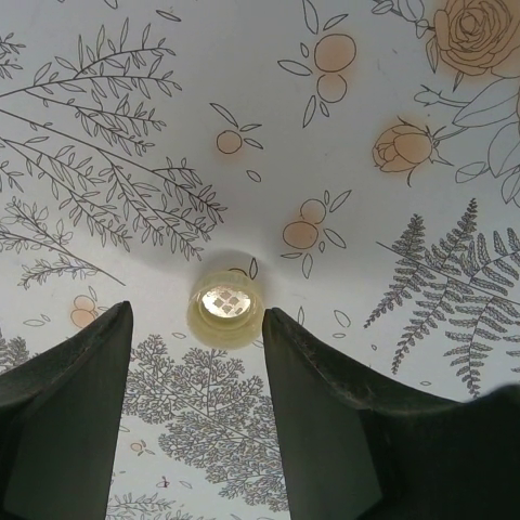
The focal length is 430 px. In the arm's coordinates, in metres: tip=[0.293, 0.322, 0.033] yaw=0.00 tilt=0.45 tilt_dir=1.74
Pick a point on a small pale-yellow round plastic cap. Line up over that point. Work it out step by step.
Small pale-yellow round plastic cap: at (225, 306)
Going straight down, the gripper lands at: (201, 287)
Error right in the picture ~ 0.010 m
Error up in the picture ~ -0.008 m
Picture right, in the arm's axes = (cos(yaw), sin(yaw)) = (cos(0.00), sin(0.00)) = (1.000, 0.000)
Picture up, in the arm's axes = (-sin(yaw), cos(yaw)) = (0.000, 1.000)
Move = error right * picture right + error up * picture up = 0.010 * (1.000, 0.000) + (-0.008) * (0.000, 1.000) = (0.010, -0.008) m
Goal = tip + move = (0.293, 0.322) + (0.010, -0.008) = (0.303, 0.314) m
Distance to move = sqrt(0.010**2 + (-0.008)**2) = 0.013 m
Lined up already (within 0.02 m)? 0.013 < 0.02, so yes
